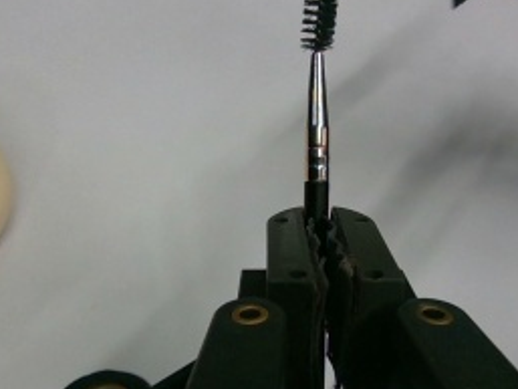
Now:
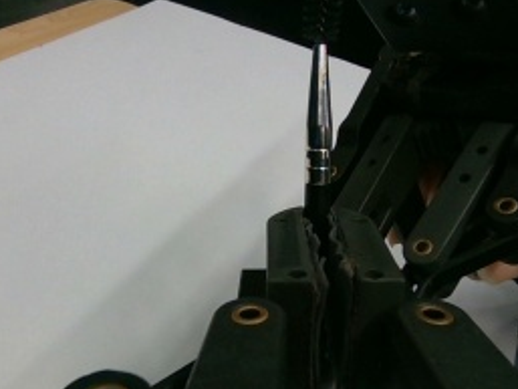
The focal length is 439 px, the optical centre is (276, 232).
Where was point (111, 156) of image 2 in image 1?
[220, 23]
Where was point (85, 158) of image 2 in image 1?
[195, 22]
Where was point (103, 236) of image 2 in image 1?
[220, 97]
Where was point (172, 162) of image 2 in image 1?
[279, 36]
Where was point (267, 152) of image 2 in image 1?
[369, 39]
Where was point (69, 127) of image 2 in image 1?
out of view
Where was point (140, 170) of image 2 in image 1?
[248, 40]
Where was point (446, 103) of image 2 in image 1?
out of view
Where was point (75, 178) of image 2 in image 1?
[188, 39]
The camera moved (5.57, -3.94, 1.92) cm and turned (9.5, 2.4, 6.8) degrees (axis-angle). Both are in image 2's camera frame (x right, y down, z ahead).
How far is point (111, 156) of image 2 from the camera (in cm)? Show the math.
In image 1: (220, 23)
Lens distortion: small
Without the rotation = (220, 23) rotated by (-9.5, -2.4, -6.8) degrees = (186, 114)
Disparity in x = 186 - 111 = 75 px
Pixels from centre = 186 - 276 = -90 px
Depth = (focal length * move right - pixels from centre * move ahead) / disparity = (439 * 5.57 - (-90) * 1.92) / 75 = (2445.23 - (-172.8)) / 75 = 2618.03 / 75 = 34.9 cm
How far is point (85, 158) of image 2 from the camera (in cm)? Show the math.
In image 1: (195, 22)
Lens distortion: small
Without the rotation = (195, 22) rotated by (-9.5, -2.4, -6.8) degrees = (162, 115)
Disparity in x = 162 - 85 = 77 px
Pixels from centre = 162 - 276 = -114 px
Depth = (focal length * move right - pixels from centre * move ahead) / disparity = (439 * 5.57 - (-114) * 1.92) / 77 = (2445.23 - (-218.88)) / 77 = 2664.11 / 77 = 34.6 cm
